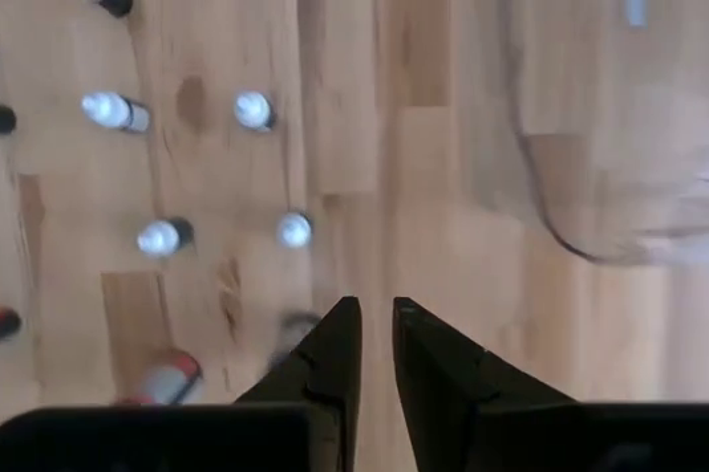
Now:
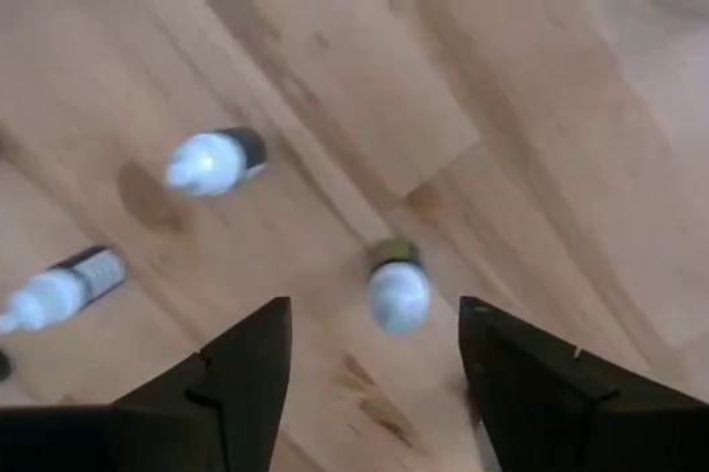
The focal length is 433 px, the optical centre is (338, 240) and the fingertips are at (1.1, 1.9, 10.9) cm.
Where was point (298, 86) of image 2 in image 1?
[312, 108]
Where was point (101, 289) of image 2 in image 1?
[133, 127]
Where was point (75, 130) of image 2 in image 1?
[179, 37]
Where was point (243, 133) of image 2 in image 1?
[272, 108]
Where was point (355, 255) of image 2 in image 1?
[280, 205]
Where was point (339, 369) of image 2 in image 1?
[225, 267]
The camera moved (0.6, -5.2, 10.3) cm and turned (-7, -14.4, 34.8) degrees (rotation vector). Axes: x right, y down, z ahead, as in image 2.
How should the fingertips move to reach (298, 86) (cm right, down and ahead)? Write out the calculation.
In image 1: (312, 108)
Lens distortion: small
Corrected for the turn = (312, 108) rotated by (7, 14.4, -34.8) degrees = (326, 60)
Disparity in x = 326 - 298 = 28 px
Pixels from centre = 326 - 338 = -12 px
Depth = (focal length * move right - pixels from centre * move ahead) / disparity = (433 * 0.6 - (-12) * 10.3) / 28 = (259.8 - (-123.6)) / 28 = 383.4 / 28 = 13.7 cm
Right of the camera = (x - centre x) * depth / focal length = (298 - 338) * 13.7 / 433 = -1.3 cm
Down from the camera = (y - centre y) * depth / focal length = (86 - 240) * 13.7 / 433 = -4.9 cm
From the fingertips = (right, down, depth) - fingertips = (-1.3, -4.9, 13.7) - (1.1, 1.9, 10.9) = (-2.4, -6.8, 2.8) cm
If I closed now, would that point be between the fingertips? no
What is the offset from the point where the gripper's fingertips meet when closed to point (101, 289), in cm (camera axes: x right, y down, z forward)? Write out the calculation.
In image 1: (133, 127)
Lens distortion: small
Corrected for the turn = (133, 127) rotated by (7, 14.4, -34.8) degrees = (206, 184)
Disparity in x = 206 - 101 = 105 px
Pixels from centre = 206 - 338 = -132 px
Depth = (focal length * move right - pixels from centre * move ahead) / disparity = (433 * 0.6 - (-132) * 10.3) / 105 = (259.8 - (-1359.6)) / 105 = 1619.4 / 105 = 15.4 cm
Right of the camera = (x - centre x) * depth / focal length = (101 - 338) * 15.4 / 433 = -8.4 cm
Down from the camera = (y - centre y) * depth / focal length = (289 - 240) * 15.4 / 433 = 1.7 cm
From the fingertips = (right, down, depth) - fingertips = (-8.4, 1.7, 15.4) - (1.1, 1.9, 10.9) = (-9.5, -0.2, 4.5) cm
If I closed now, would that point be between the fingertips? no
